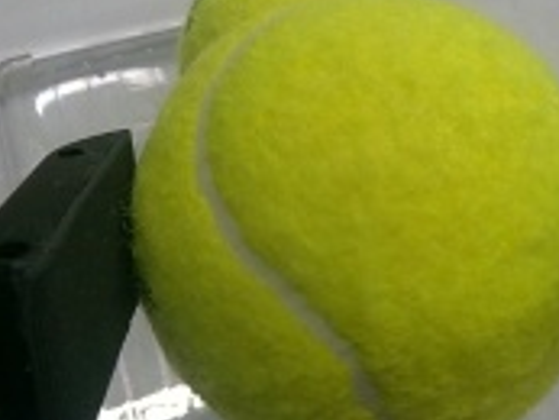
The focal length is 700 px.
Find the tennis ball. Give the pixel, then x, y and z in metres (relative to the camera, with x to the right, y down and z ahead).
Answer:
[369, 224], at (0.011, 0.002, 0.083)

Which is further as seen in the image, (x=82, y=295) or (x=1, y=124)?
(x=1, y=124)

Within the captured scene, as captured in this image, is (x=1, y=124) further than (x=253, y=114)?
Yes

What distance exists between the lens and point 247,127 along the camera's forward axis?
0.09m

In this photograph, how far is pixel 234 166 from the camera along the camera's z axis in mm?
89

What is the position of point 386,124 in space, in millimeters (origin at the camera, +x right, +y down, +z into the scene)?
(13, -10, 85)

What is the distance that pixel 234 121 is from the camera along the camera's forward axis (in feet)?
0.30

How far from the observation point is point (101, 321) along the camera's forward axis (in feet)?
0.31

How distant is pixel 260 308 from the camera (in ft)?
0.28

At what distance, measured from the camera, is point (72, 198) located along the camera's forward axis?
89 mm

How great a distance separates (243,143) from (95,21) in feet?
0.53

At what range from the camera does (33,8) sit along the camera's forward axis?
0.23m

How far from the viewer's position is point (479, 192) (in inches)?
3.30

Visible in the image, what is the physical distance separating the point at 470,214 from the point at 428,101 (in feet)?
0.05

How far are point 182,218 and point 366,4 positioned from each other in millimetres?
37

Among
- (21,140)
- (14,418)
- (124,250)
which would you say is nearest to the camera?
(14,418)

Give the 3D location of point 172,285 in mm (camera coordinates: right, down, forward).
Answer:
(-14, 10, 94)

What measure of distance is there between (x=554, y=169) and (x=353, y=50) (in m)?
0.03
